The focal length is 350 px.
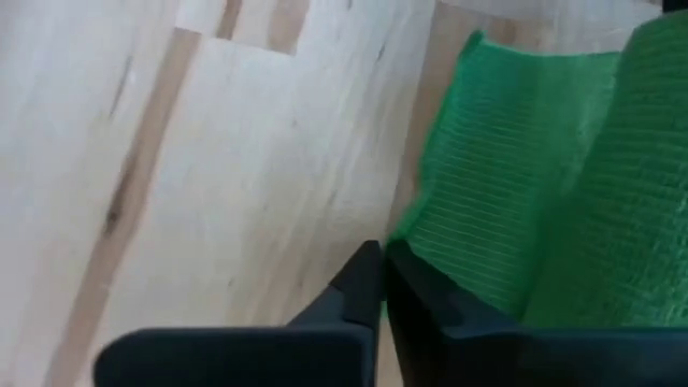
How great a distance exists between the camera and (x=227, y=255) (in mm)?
104

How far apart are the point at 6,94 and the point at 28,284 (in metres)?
0.06

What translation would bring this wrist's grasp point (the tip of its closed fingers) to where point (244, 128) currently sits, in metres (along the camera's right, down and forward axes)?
(-0.044, -0.039, 0.001)

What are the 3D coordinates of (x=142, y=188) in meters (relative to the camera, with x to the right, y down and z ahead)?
(-0.064, -0.002, 0.106)

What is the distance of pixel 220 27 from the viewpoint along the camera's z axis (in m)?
0.12

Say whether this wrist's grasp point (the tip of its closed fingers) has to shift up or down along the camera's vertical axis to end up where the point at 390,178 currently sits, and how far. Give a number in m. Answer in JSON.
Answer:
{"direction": "up", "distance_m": 0.023}

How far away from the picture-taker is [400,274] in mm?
81

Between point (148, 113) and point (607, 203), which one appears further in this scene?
point (148, 113)

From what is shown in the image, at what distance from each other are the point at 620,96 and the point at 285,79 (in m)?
0.10

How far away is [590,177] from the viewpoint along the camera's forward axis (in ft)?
0.32

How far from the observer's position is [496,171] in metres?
0.11

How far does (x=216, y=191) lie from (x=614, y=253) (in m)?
0.11

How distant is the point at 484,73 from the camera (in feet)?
0.38

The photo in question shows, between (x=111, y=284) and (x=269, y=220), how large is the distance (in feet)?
0.16

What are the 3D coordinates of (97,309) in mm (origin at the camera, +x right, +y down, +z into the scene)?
(-74, 33, 100)

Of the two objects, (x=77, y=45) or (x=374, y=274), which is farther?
(x=77, y=45)

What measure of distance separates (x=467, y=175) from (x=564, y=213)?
3.0 centimetres

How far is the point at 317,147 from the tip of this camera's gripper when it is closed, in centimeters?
3.9

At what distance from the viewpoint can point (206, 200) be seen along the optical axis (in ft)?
0.35

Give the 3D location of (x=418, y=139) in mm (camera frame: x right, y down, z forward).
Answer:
(22, -18, 112)

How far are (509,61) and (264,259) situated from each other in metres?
0.10

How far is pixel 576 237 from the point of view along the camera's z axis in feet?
0.31

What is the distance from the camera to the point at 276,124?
0.363 feet

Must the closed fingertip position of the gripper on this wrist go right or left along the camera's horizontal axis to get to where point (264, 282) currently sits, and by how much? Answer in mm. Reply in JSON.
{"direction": "left", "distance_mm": 36}

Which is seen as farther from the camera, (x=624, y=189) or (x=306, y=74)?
(x=306, y=74)
